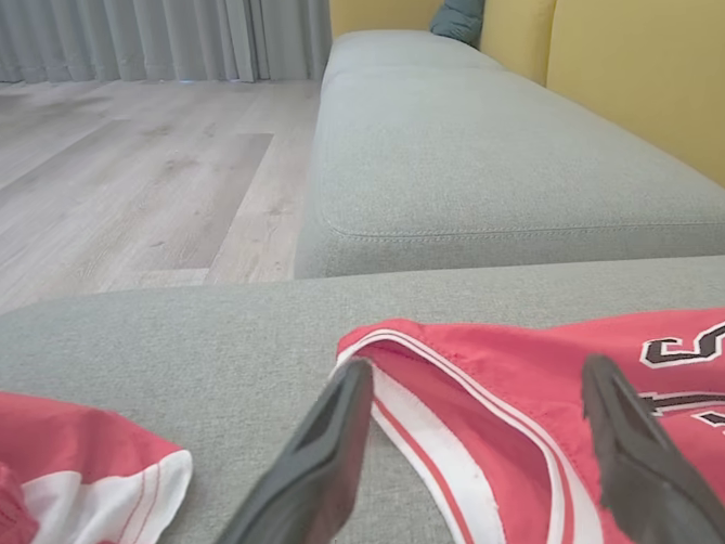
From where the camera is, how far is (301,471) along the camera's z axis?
7.8 centimetres

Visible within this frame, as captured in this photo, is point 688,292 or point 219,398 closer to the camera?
point 219,398

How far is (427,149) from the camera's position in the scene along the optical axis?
28.24 inches

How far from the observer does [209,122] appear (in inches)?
99.89

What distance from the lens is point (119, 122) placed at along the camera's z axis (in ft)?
8.427

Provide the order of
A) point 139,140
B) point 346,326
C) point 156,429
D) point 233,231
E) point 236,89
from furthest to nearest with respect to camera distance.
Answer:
point 236,89, point 139,140, point 233,231, point 346,326, point 156,429

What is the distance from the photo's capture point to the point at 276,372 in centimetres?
29.1

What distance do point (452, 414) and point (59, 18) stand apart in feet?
12.931

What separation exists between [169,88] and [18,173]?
158.1cm

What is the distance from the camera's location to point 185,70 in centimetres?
355.4

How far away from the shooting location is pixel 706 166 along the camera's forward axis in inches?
28.94

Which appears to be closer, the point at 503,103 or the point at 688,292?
the point at 688,292

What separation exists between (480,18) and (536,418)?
2.285 metres

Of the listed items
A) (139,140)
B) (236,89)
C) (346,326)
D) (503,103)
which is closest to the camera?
(346,326)

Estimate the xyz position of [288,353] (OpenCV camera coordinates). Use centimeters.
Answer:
(-4.0, 4.6, 30.8)

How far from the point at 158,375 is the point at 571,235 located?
1.411 ft

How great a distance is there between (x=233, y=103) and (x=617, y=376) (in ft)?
9.975

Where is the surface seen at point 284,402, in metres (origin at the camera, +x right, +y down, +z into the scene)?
(-0.037, 0.064, 0.267)

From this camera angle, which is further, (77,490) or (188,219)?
(188,219)

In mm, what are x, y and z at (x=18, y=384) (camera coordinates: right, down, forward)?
(-180, 61, 312)

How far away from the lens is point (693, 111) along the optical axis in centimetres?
77.1

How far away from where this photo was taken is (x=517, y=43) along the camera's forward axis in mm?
1690

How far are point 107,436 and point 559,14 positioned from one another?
1491 millimetres
